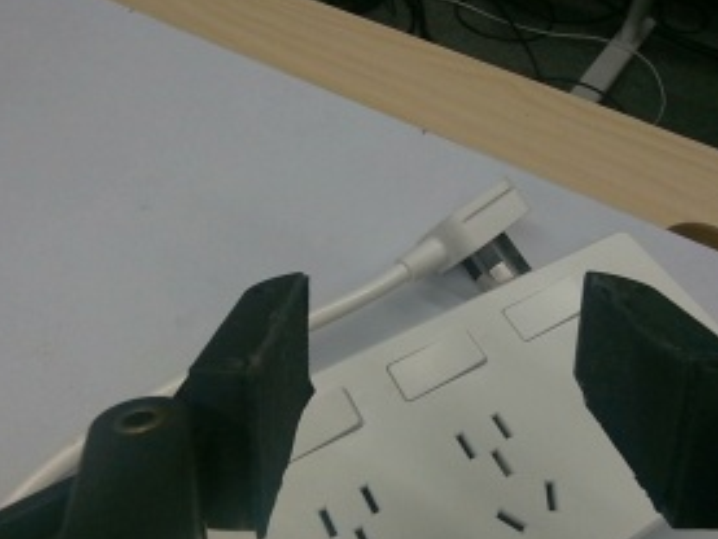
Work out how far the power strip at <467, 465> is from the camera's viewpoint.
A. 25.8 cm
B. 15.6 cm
B.
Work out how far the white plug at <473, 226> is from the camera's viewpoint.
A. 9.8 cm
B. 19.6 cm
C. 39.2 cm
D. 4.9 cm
B.
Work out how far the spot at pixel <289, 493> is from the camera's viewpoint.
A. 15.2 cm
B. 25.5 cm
A.
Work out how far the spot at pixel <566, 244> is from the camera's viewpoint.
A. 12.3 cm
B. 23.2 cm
B.
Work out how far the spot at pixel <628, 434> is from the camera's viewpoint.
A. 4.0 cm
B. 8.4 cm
B.
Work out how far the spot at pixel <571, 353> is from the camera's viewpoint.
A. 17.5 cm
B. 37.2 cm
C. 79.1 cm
A.
